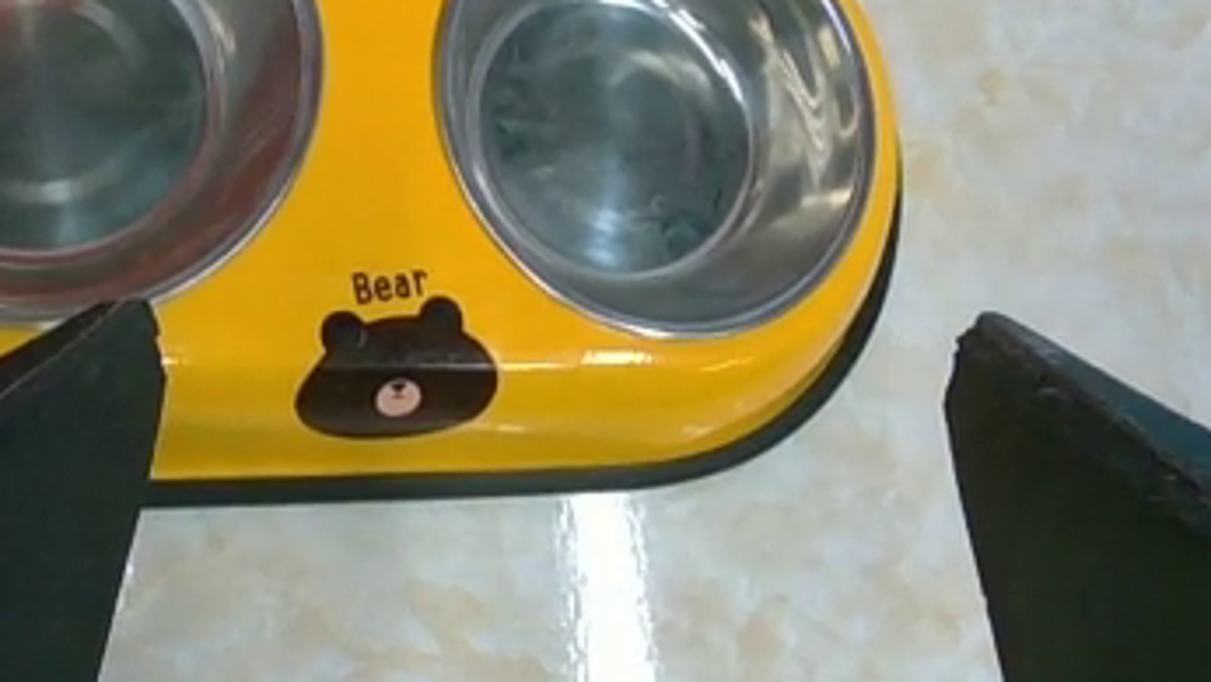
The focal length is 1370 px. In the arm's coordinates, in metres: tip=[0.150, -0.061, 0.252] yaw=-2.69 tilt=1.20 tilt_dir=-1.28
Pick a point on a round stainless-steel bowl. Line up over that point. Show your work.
Round stainless-steel bowl: at (22, 47)
Where the gripper would land: (230, 492)
Offset right in the picture ≈ -0.064 m
Offset up in the picture ≈ 0.114 m
Picture right, in the arm's axes = (cos(yaw), sin(yaw)) = (cos(-2.69), sin(-2.69)) = (-0.900, -0.436)
Picture up, in the arm's axes = (-sin(yaw), cos(yaw)) = (0.436, -0.900)
Move = offset right · picture right + offset up · picture up = -0.064 · (-0.900, -0.436) + 0.114 · (0.436, -0.900) = (0.107, -0.075) m
Goal = tip + move = (0.150, -0.061) + (0.107, -0.075) = (0.257, -0.136) m
Length of the move = √(0.107² + (-0.075)²) = 0.131 m
Lined up to begin with (within 0.02 m)? 0.131 ≥ 0.02, so no
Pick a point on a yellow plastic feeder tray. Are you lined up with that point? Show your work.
Yellow plastic feeder tray: at (474, 134)
Where the gripper would land: (230, 492)
Offset right in the picture ≈ 0.061 m
Offset up in the picture ≈ 0.101 m
Picture right, in the arm's axes = (cos(yaw), sin(yaw)) = (cos(-2.69), sin(-2.69)) = (-0.900, -0.436)
Picture up, in the arm's axes = (-sin(yaw), cos(yaw)) = (0.436, -0.900)
Move = offset right · picture right + offset up · picture up = 0.061 · (-0.900, -0.436) + 0.101 · (0.436, -0.900) = (-0.011, -0.117) m
Goal = tip + move = (0.150, -0.061) + (-0.011, -0.117) = (0.139, -0.178) m
Length of the move = √((-0.011)² + (-0.117)²) = 0.118 m
Lined up (within 0.02 m)? 0.118 ≥ 0.02, so no
